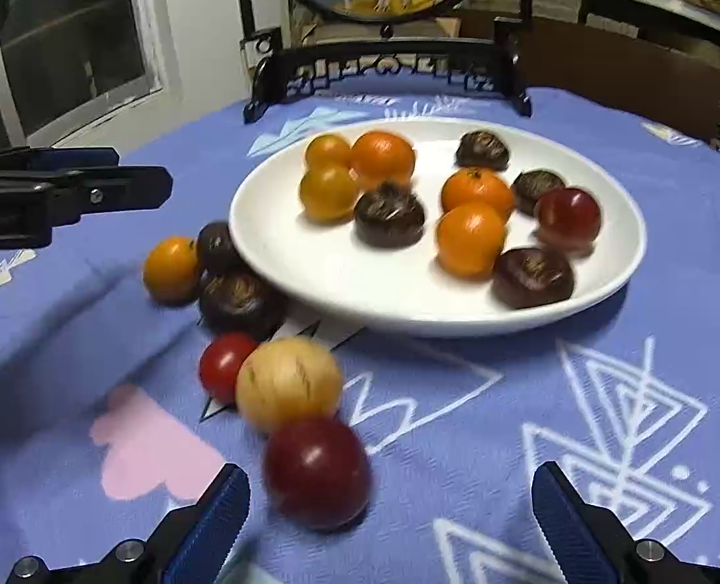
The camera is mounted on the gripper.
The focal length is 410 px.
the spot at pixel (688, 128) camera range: 0.789 m
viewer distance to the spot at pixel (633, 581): 0.051 m
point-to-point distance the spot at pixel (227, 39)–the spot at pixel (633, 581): 1.671 m
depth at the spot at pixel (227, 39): 1.251 m
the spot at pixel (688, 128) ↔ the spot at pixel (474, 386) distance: 1.176 m
